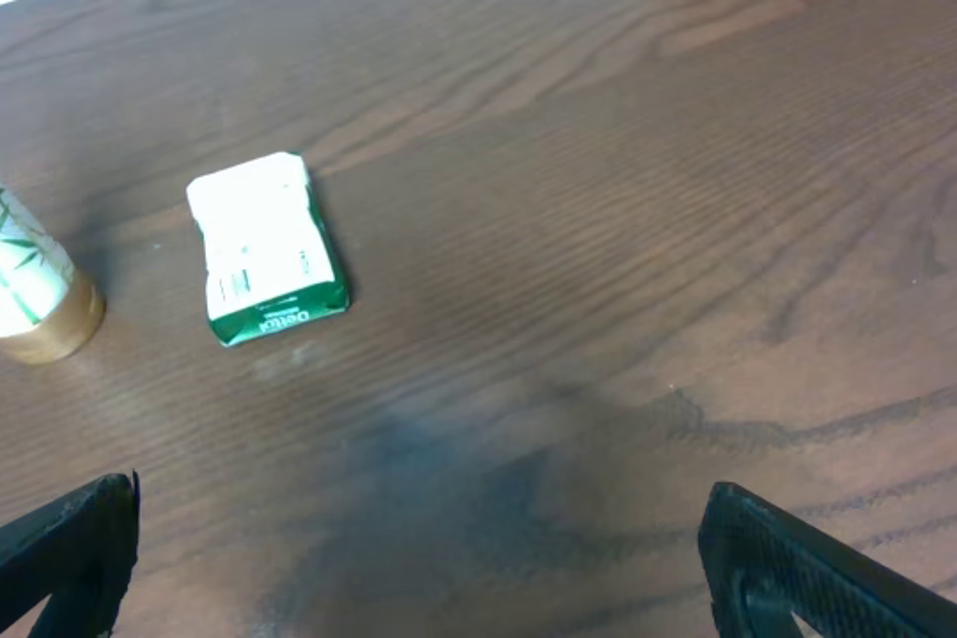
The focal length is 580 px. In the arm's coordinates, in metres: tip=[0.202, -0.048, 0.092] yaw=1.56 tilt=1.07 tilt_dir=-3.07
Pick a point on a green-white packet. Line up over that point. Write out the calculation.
Green-white packet: pixel (273, 284)
Going straight down, the gripper lands at: (465, 626)
Offset right in the image ≈ -0.071 m
Offset up in the image ≈ 0.120 m
Image right, in the arm's axes = (cos(yaw), sin(yaw)) = (cos(1.56), sin(1.56)) = (0.011, 1.000)
Image up, in the arm's axes = (-sin(yaw), cos(yaw)) = (-1.000, 0.011)
Move = offset right × image right + offset up × image up = -0.071 × (0.011, 1.000) + 0.120 × (-1.000, 0.011) = (-0.121, -0.070) m
New position = tip + move = (0.202, -0.048) + (-0.121, -0.070) = (0.081, -0.118) m
Distance to move = √((-0.121)² + (-0.070)²) = 0.140 m
Lined up before the move (within 0.02 m)? 0.140 ≥ 0.02, so no
